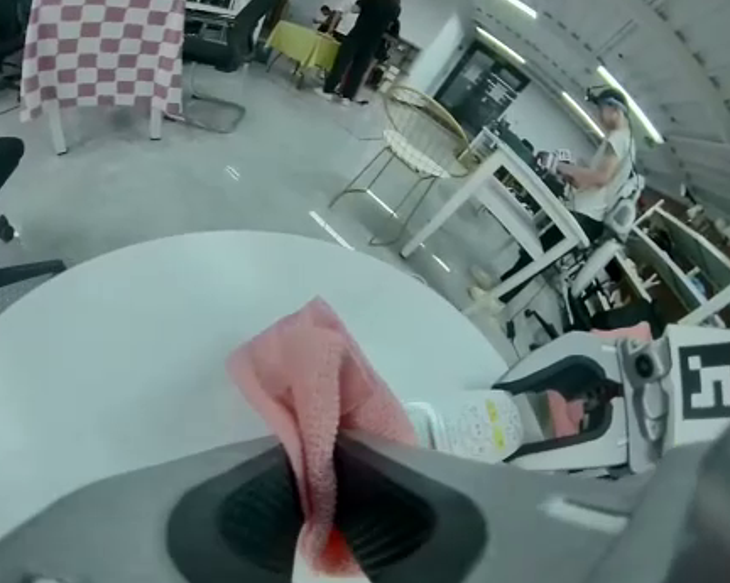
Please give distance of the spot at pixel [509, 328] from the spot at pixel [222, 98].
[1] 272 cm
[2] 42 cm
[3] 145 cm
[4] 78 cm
1
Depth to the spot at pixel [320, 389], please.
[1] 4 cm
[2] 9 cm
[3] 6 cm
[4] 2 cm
2
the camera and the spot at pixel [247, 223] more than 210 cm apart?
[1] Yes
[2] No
2
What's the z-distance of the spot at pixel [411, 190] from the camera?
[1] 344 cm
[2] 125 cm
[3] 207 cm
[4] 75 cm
3
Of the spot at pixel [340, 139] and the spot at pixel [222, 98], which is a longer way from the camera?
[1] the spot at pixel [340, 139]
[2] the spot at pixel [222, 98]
1
